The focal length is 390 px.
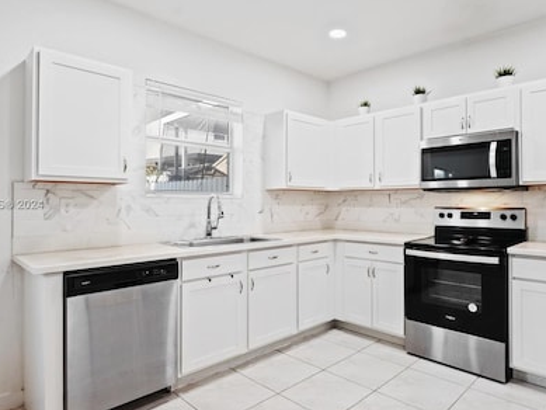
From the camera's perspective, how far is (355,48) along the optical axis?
3.80 metres

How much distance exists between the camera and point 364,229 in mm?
4318

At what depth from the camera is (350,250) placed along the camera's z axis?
3.61 metres

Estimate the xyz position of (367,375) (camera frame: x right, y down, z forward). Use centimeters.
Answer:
(70, 125, 278)

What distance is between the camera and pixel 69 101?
2518 mm

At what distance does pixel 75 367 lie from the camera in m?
2.23

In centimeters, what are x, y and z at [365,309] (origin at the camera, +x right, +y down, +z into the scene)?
(86, 95, 347)

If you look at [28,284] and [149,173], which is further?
[149,173]

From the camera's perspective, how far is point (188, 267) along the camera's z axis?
2.70 metres

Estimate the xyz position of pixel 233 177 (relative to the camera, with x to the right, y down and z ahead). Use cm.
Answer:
(-37, -27, 393)

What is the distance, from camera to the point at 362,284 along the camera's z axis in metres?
3.50

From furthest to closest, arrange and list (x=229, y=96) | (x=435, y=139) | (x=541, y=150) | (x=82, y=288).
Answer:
(x=229, y=96) > (x=435, y=139) > (x=541, y=150) > (x=82, y=288)

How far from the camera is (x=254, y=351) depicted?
3192 mm

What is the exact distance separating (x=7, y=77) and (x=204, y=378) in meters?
2.36

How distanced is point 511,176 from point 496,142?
283mm

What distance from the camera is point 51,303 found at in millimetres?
2167

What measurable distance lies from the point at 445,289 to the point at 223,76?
274 centimetres

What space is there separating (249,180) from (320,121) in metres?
1.02

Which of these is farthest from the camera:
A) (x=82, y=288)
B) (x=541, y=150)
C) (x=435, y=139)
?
(x=435, y=139)

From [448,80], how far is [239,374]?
3.22 metres

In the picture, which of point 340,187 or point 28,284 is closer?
point 28,284

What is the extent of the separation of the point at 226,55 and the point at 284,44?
56cm
